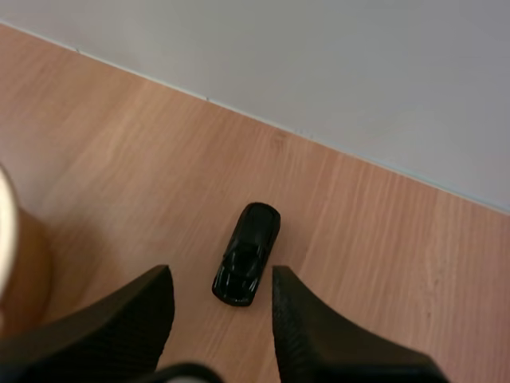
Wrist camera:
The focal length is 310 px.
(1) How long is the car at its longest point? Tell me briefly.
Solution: The overall length of the car works out to 6.7 centimetres.
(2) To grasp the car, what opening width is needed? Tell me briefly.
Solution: The width of the car is 2.7 centimetres.
